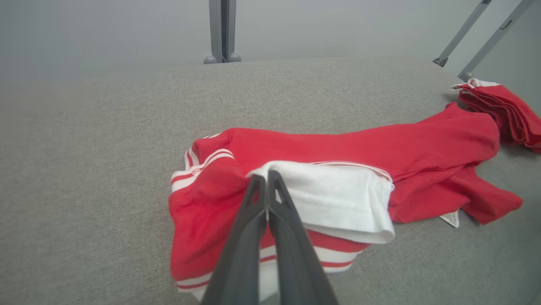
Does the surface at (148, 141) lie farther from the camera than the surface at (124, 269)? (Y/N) Y
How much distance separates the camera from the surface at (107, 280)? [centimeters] 14.7
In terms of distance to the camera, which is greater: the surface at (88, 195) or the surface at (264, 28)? surface at (264, 28)
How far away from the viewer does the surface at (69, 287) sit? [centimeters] 14.0
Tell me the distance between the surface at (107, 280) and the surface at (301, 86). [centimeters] 32.7
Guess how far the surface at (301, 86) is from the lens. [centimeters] 33.4
